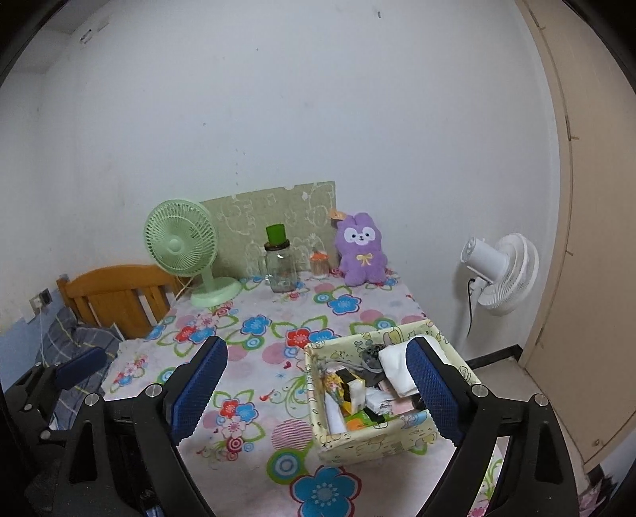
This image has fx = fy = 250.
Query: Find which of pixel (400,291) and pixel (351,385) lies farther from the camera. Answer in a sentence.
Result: Pixel (400,291) lies farther out.
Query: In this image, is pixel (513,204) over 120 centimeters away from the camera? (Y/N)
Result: N.
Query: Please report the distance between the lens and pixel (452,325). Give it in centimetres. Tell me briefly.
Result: Close to 94.0 centimeters.
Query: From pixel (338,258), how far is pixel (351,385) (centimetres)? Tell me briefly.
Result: 57.2 centimeters or so.
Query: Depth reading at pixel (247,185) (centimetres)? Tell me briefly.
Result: 71.4 centimeters, roughly.
